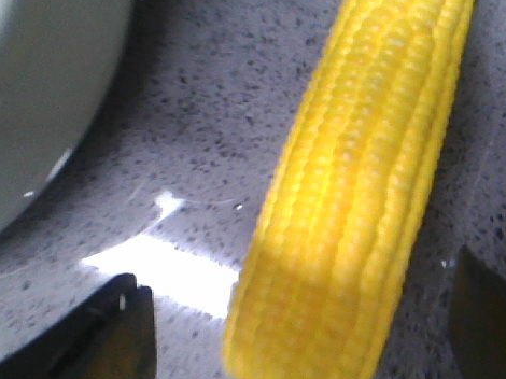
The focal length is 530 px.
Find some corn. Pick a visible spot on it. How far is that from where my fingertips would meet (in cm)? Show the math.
Where the fingertips would meet: at (302, 307), depth ~ 11.7 cm
Corn: at (317, 297), depth ~ 15.2 cm
Forward = object depth - fingertip depth = 15.2 - 11.7 = 3.5 cm
Right of the fingertips ~ 0.5 cm
Down from the fingertips ~ 0.7 cm
Distance = sqrt(forward**2 + right**2 + down**2) = sqrt(3.5**2 + 0.5**2 + 0.7**2) = 3.6 cm
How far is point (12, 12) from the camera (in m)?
0.161
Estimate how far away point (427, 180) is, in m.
0.163
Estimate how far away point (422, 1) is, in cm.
16.4
